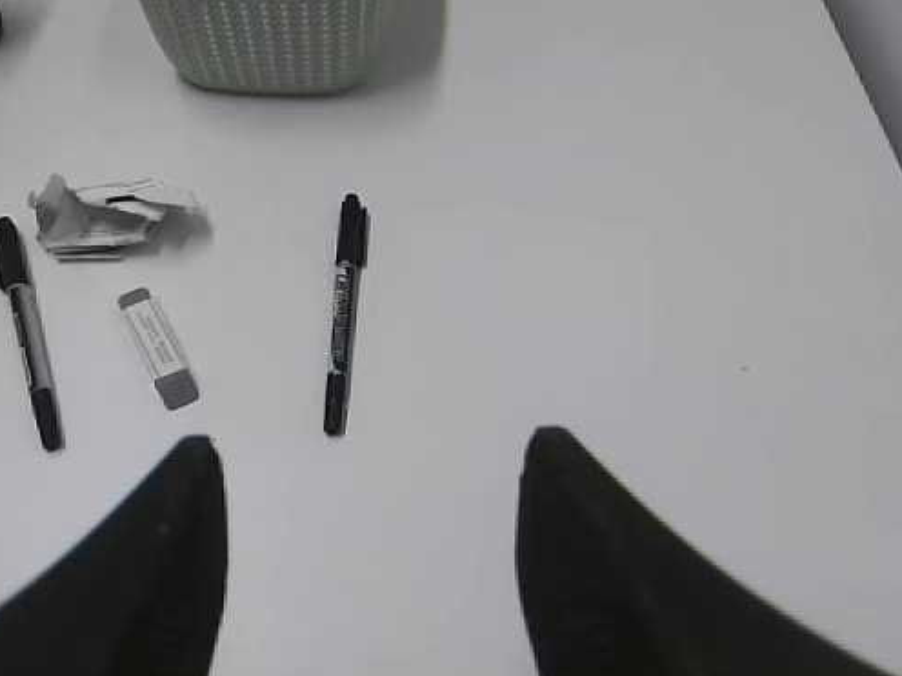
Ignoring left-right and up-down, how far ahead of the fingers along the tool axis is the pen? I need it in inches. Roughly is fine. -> Close to 11 in.
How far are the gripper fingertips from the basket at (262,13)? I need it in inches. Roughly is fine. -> Close to 15 in.
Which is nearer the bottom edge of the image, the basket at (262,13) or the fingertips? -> The fingertips are nearer the bottom of the image than the basket at (262,13).
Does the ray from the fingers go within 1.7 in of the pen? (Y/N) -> N.
